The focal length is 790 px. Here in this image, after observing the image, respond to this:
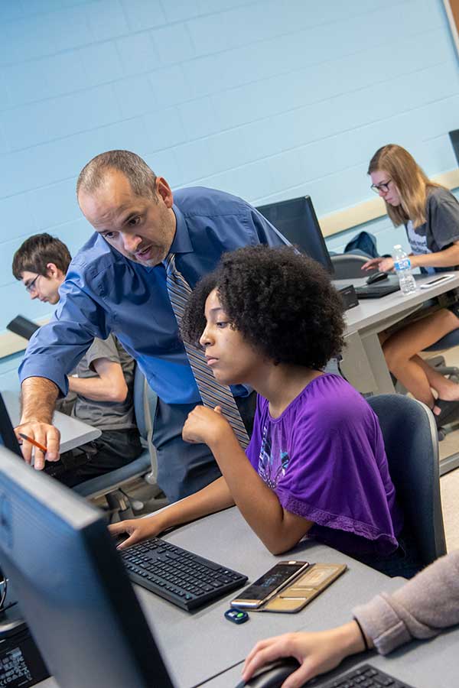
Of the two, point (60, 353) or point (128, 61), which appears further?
point (128, 61)

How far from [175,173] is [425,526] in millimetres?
3591

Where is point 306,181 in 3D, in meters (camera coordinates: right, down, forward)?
(0.49, -1.03, 4.99)

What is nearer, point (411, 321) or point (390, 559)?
point (390, 559)

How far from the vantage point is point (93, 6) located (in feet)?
14.5

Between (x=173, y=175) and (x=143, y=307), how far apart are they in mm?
2858

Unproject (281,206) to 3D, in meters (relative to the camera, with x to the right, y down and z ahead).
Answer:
(0.22, -0.58, 3.33)

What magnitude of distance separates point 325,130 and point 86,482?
301 cm

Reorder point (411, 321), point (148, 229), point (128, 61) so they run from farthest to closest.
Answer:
point (128, 61)
point (411, 321)
point (148, 229)

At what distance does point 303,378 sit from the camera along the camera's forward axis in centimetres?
152

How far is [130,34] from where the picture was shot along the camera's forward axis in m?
4.52

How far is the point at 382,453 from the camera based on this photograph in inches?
56.2

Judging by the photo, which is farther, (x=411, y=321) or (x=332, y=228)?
(x=332, y=228)

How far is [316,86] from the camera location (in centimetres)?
502

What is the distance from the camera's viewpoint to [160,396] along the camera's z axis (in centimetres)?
203

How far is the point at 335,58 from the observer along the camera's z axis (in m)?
5.06

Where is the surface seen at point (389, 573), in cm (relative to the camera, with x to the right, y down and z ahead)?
(29, 41, 141)

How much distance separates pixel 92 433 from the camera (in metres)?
2.78

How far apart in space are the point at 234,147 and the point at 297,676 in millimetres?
4168

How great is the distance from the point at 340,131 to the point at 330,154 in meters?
0.17

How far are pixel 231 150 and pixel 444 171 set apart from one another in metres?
1.62

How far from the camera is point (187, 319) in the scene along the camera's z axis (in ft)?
5.63

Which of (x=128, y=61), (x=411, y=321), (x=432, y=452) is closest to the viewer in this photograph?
(x=432, y=452)
